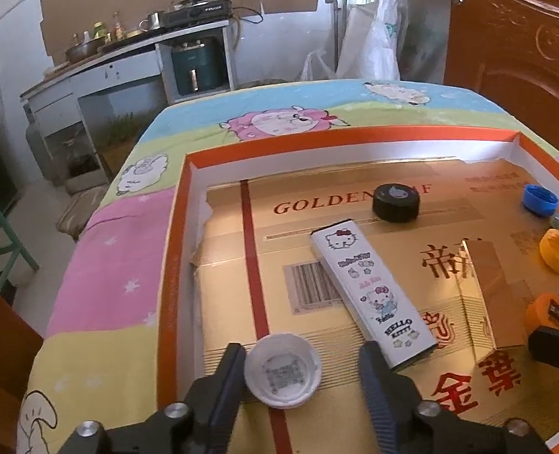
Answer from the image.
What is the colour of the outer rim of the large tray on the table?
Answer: The outer rim of the tray is reddish-orange.
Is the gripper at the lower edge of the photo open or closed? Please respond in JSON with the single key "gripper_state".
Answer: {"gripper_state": "open"}
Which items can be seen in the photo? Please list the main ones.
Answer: The photo shows a tray holding a white cap, a Hello Kitty box, a black cap, a blue cap and some orange and yellow objects, on a table with a colourful patterned cover.
What depth would a depth sensor at the camera report for the surface at (57,254), in metres?
Answer: 1.230 m
Less than 0.2 m between the lens and the Hello Kitty box at pixel (371,292)? Answer yes or no.
Answer: yes
Could you estimate how far the white cap at pixel (282,376) is from the camera, in metres?
Answer: 0.111 m
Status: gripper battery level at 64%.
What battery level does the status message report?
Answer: 64%
